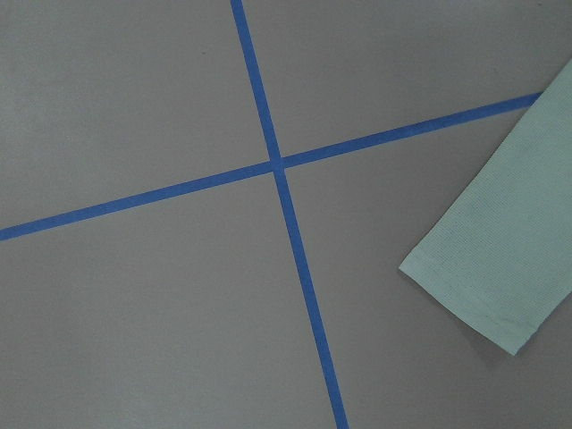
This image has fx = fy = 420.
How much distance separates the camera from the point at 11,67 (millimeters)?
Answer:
Around 375 millimeters.
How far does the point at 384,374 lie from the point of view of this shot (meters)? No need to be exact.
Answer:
That's 0.36 meters.
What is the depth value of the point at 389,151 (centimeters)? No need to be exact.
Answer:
I'd estimate 36 centimeters.
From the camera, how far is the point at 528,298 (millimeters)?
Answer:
About 352 millimeters.
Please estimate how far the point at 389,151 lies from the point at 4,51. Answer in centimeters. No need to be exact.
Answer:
About 36 centimeters apart.
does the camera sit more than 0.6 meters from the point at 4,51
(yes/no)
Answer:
no
